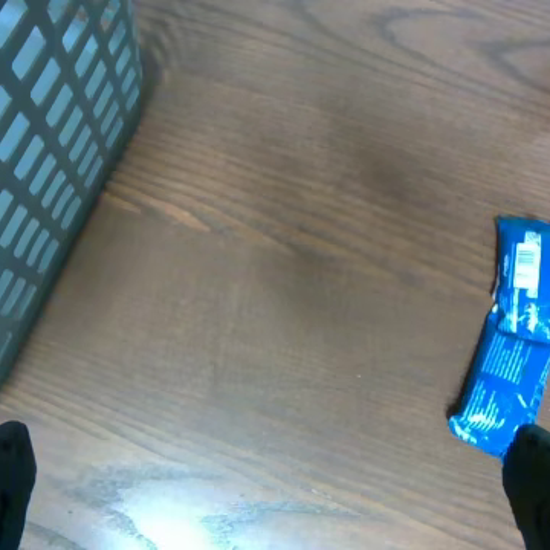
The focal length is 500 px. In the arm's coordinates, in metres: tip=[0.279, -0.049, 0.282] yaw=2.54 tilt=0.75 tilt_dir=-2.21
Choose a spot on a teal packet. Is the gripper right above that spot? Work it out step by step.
Teal packet: at (518, 338)
Where the gripper would land: (250, 431)
Offset right in the image: about 0.202 m
Offset up in the image: about 0.070 m
Image right, in the arm's axes = (cos(yaw), sin(yaw)) = (cos(2.54), sin(2.54)) = (-0.824, 0.566)
Image up, in the arm's axes = (-sin(yaw), cos(yaw)) = (-0.566, -0.824)
Move = offset right * image right + offset up * image up = 0.202 * (-0.824, 0.566) + 0.070 * (-0.566, -0.824) = (-0.206, 0.057) m
Target = tip + move = (0.279, -0.049) + (-0.206, 0.057) = (0.073, 0.008) m
Distance to move = sqrt((-0.206)^2 + 0.057^2) = 0.214 m
Lined up (within 0.02 m)? 0.214 >= 0.02, so no
